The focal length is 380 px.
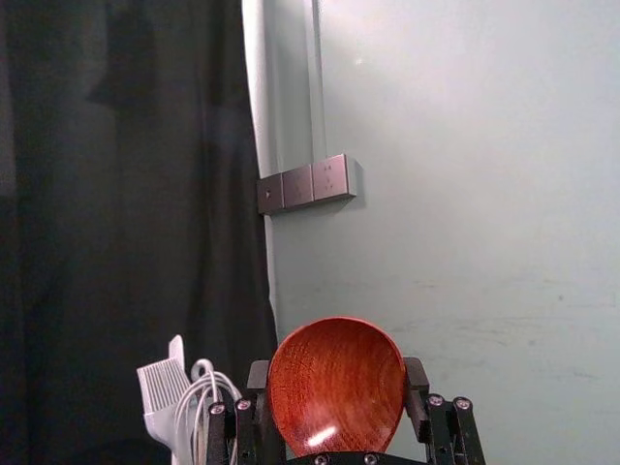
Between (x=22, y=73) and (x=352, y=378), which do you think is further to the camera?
(x=22, y=73)

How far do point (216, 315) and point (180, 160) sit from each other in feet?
1.23

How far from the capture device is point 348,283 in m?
0.84

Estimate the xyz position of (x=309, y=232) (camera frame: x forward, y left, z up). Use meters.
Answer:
(0.908, -0.001, 0.001)

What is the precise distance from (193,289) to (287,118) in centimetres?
47.4

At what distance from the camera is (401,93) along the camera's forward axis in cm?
77.5

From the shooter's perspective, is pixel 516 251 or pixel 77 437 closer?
pixel 516 251

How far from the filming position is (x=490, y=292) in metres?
0.67

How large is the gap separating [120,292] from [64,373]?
179 mm

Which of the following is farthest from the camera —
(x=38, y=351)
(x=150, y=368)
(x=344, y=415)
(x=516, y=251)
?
(x=38, y=351)

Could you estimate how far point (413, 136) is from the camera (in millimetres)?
758

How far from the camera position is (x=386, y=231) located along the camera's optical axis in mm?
788

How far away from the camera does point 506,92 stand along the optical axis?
65.7 centimetres

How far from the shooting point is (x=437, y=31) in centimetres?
73.1

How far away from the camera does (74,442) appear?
726 millimetres

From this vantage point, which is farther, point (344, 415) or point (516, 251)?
point (516, 251)

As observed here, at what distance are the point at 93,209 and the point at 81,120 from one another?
0.610 feet

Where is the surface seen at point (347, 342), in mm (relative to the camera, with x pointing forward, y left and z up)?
(163, -16, -47)

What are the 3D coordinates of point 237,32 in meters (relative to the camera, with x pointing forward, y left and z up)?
(1.003, 0.189, 0.532)

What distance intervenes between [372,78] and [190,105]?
0.44 metres

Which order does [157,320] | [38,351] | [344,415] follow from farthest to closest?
[157,320] → [38,351] → [344,415]

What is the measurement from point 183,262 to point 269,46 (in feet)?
1.98

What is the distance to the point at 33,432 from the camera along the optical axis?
0.69m
